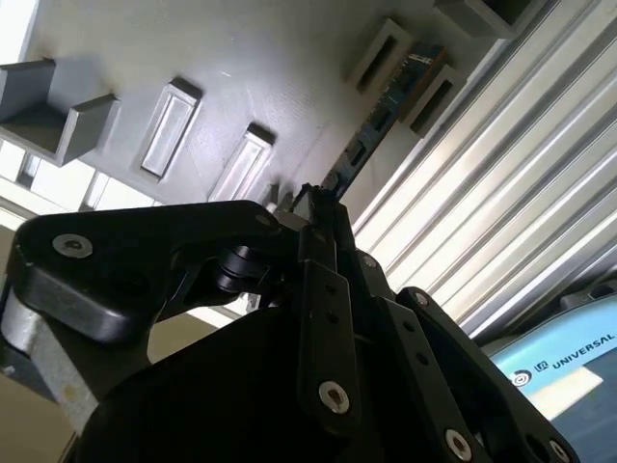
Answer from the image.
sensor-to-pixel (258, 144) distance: 21.6 cm
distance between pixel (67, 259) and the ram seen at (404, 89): 12.2 cm
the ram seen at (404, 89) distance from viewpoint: 14.1 cm
